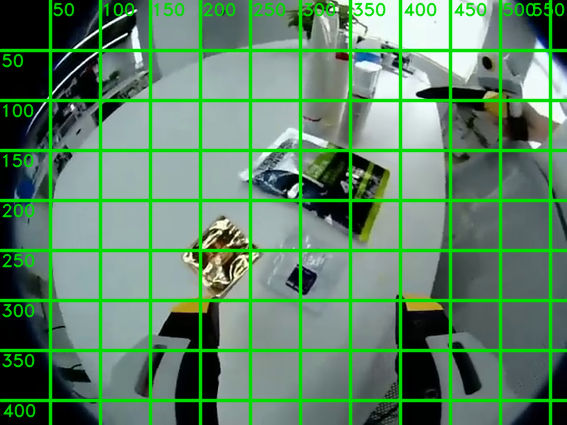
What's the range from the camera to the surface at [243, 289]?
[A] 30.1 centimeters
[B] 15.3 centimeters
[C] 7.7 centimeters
B
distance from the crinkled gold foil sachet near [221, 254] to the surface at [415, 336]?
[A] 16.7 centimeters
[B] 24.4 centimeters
A
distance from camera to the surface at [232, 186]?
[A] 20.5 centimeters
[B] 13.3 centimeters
A
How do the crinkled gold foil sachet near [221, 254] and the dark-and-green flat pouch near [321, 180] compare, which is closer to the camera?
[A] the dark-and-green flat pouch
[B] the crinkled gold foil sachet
B
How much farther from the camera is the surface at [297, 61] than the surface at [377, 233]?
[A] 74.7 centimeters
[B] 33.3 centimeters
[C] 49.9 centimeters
B
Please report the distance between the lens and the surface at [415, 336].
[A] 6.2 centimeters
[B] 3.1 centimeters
A
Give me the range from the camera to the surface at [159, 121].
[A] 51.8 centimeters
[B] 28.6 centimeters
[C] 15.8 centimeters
B
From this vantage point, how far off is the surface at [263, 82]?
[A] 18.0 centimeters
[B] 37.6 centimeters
B
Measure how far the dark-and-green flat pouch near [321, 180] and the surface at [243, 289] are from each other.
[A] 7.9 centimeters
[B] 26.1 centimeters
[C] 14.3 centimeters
C
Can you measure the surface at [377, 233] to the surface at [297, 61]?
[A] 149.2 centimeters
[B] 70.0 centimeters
B
